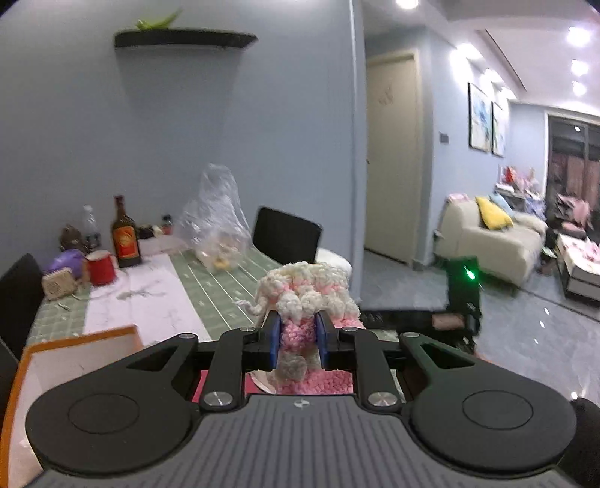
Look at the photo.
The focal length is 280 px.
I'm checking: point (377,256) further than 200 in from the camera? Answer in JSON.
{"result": false}
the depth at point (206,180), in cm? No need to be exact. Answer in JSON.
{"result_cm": 101}
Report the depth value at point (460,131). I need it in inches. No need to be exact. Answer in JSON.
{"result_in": 96}
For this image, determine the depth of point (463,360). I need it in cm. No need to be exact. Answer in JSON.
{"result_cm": 7}
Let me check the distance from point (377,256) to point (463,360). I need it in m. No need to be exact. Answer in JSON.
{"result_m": 2.97}
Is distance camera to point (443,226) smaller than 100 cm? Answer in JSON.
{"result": false}
